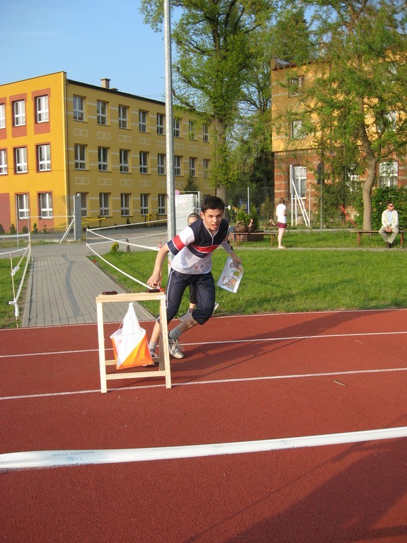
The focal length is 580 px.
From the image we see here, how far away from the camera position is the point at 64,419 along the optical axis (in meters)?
5.20

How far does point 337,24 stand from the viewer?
20.8 m

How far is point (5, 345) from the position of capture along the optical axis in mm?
8375

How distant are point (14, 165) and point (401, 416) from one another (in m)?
45.2

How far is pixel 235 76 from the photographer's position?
3472 centimetres

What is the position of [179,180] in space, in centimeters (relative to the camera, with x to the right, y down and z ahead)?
(-231, -876, 5606)

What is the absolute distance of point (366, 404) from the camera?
5465 millimetres

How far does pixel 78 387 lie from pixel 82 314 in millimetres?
4565

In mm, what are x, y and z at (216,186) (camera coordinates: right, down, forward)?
(869, -5546, 38344)

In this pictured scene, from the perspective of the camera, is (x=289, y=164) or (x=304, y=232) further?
(x=289, y=164)

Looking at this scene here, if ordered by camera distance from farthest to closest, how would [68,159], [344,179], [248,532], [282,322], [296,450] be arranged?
[68,159] → [344,179] → [282,322] → [296,450] → [248,532]

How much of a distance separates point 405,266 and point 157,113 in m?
40.5

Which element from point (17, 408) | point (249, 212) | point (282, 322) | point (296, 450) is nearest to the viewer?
point (296, 450)

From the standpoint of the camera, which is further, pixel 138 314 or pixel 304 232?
pixel 304 232

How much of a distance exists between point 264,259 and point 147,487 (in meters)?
13.1

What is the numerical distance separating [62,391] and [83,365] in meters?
1.07

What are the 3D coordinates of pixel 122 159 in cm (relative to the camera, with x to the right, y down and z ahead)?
(-683, -946, 4922)

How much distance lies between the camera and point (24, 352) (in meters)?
7.87

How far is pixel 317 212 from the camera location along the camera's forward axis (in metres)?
35.0

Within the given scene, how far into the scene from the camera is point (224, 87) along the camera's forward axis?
34.4 m

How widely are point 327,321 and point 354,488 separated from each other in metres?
6.06

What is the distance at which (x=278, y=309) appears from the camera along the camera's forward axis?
10758mm

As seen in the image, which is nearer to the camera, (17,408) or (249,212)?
(17,408)
